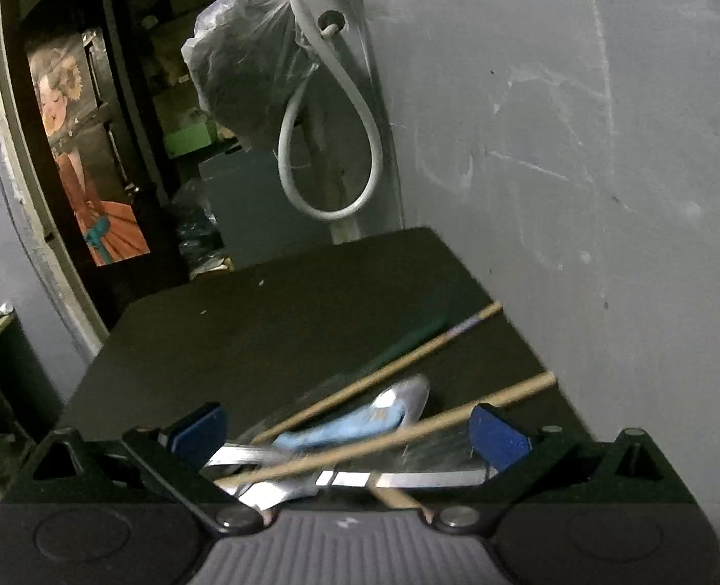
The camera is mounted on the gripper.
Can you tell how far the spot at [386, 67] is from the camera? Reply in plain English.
The photo places the spot at [386, 67] at a depth of 20.1 inches.
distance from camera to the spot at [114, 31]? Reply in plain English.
The spot at [114, 31] is at a depth of 46.7 inches.
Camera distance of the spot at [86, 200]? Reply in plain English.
From the viewpoint of this photo, the spot at [86, 200] is 57.0 inches away.
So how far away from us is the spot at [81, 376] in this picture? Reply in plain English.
The spot at [81, 376] is at a depth of 34.3 inches.
